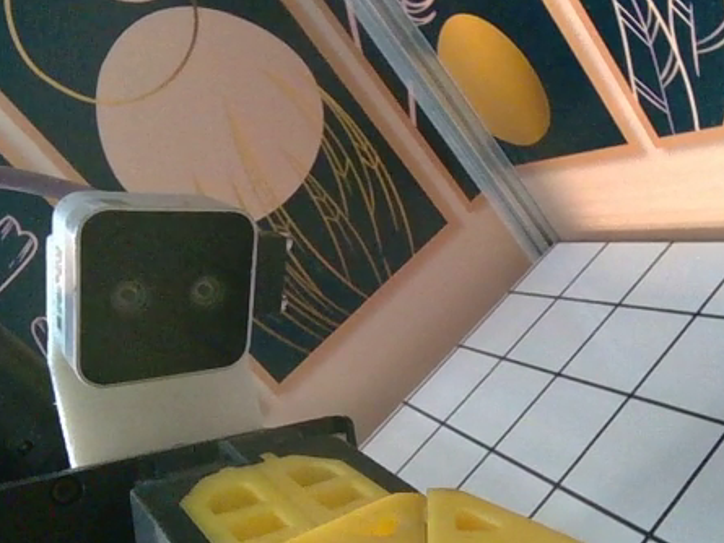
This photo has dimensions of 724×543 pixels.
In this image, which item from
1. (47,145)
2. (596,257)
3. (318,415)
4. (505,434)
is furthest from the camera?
(318,415)

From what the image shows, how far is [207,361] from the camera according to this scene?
0.161 meters

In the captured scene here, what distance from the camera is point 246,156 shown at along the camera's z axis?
0.774m

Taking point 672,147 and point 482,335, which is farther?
point 482,335

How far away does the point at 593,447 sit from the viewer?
507mm

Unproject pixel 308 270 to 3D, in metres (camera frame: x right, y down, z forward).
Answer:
(-0.065, -0.001, 0.803)

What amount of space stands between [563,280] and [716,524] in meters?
0.405

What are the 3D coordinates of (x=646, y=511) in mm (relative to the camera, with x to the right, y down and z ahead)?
(197, 166, 425)

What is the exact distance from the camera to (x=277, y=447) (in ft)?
0.505

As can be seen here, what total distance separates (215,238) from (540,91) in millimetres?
628

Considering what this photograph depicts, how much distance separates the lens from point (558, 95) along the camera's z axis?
0.689 meters

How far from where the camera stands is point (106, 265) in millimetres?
143

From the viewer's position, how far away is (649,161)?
64.7 centimetres

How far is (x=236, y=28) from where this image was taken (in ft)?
2.507

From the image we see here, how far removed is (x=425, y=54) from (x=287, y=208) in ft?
0.862

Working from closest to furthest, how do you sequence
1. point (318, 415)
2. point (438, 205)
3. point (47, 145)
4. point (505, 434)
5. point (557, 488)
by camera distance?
point (557, 488) → point (505, 434) → point (47, 145) → point (318, 415) → point (438, 205)

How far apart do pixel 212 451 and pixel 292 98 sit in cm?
68.2

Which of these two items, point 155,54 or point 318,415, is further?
point 318,415

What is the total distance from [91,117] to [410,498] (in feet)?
2.377

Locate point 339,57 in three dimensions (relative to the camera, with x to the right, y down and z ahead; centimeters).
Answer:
(-2.7, -26.4, 80.6)

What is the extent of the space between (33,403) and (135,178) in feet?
1.834

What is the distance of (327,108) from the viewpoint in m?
0.804

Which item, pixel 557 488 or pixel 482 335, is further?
pixel 482 335
